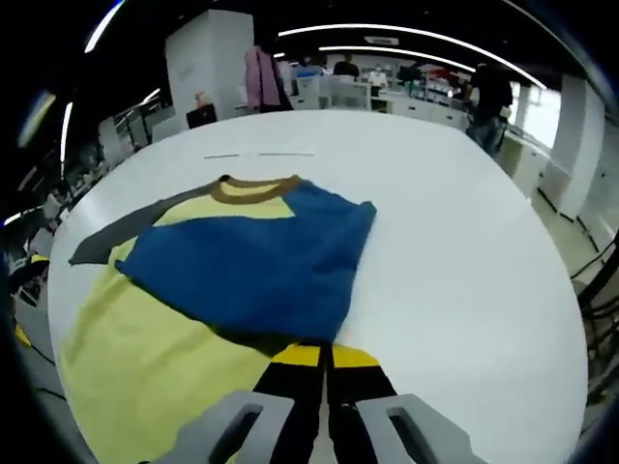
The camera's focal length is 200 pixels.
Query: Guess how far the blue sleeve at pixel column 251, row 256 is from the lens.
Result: 6.7 in.
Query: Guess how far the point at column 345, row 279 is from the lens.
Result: 5.9 in.
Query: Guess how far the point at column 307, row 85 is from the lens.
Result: 68.4 in.
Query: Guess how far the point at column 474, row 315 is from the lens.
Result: 4.9 in.
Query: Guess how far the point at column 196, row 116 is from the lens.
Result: 74.1 in.
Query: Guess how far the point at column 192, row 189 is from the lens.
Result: 11.3 in.
